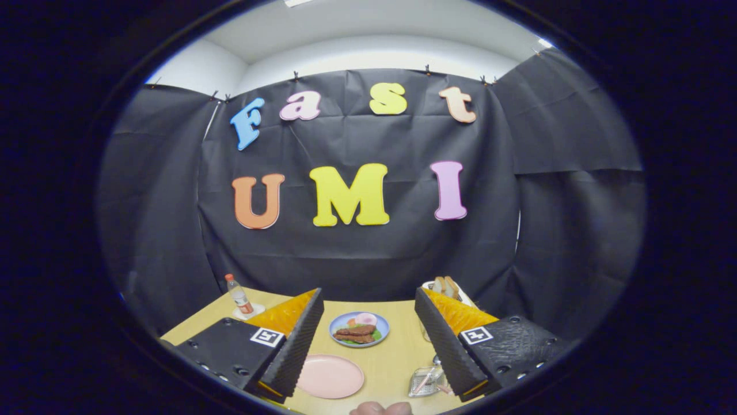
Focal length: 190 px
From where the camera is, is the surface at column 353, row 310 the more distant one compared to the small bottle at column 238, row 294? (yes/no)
Yes

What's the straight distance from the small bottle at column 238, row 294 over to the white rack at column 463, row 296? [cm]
Around 75.0 cm

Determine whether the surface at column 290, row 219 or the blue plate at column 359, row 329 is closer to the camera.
The blue plate at column 359, row 329

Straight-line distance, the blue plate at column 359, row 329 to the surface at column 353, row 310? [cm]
Around 16.7 cm

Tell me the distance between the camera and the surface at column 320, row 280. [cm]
Around 82.2 cm

